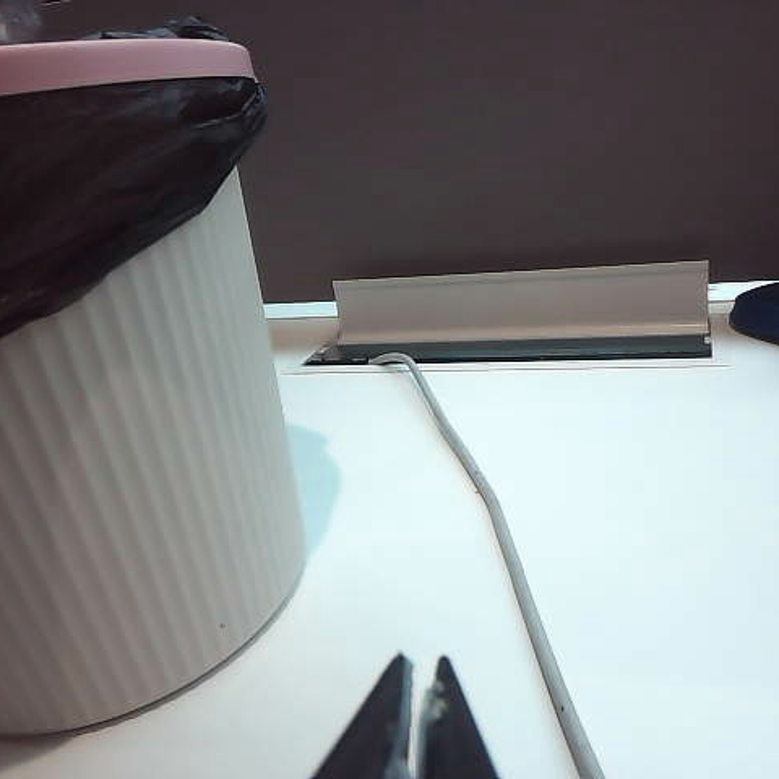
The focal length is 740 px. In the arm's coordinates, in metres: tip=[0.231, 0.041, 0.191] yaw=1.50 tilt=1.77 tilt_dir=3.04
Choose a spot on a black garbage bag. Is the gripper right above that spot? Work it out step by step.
Black garbage bag: at (70, 179)
Spot straight below the gripper: below the image
Gap right in the image ≈ -0.119 m
Gap up in the image ≈ 0.170 m
Image right, in the arm's axes = (cos(yaw), sin(yaw)) = (cos(1.50), sin(1.50)) = (0.071, 0.997)
Image up, in the arm's axes = (-sin(yaw), cos(yaw)) = (-0.997, 0.071)
Move = gap right × image right + gap up × image up = -0.119 × (0.071, 0.997) + 0.170 × (-0.997, 0.071) = (-0.178, -0.107) m
Goal = tip + move = (0.231, 0.041) + (-0.178, -0.107) = (0.053, -0.066) m
Distance to move = √((-0.178)² + (-0.107)²) = 0.208 m
Lined up (within 0.02 m)? 0.208 ≥ 0.02, so no
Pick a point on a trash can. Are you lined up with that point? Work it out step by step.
Trash can: at (120, 486)
Spot straight below the gripper: below the image
Gap right in the image ≈ -0.146 m
Gap up in the image ≈ 0.178 m
Image right, in the arm's axes = (cos(yaw), sin(yaw)) = (cos(1.50), sin(1.50)) = (0.071, 0.997)
Image up, in the arm's axes = (-sin(yaw), cos(yaw)) = (-0.997, 0.071)
Move = gap right × image right + gap up × image up = -0.146 × (0.071, 0.997) + 0.178 × (-0.997, 0.071) = (-0.188, -0.133) m
Goal = tip + move = (0.231, 0.041) + (-0.188, -0.133) = (0.043, -0.092) m
Distance to move = √((-0.188)² + (-0.133)²) = 0.230 m
Lined up (within 0.02 m)? 0.230 ≥ 0.02, so no
